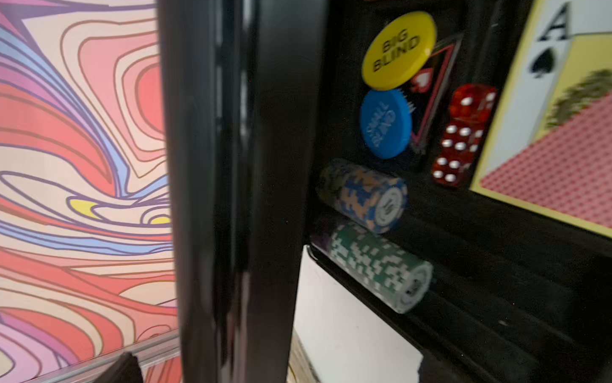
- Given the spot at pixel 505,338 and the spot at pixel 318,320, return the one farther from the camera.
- the spot at pixel 318,320
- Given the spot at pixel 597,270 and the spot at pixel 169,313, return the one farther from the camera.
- the spot at pixel 169,313
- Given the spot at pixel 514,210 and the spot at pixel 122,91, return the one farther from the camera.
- the spot at pixel 122,91
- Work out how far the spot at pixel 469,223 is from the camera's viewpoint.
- ~19.3 centimeters
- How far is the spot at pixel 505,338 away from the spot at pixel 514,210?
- ~7.8 centimeters
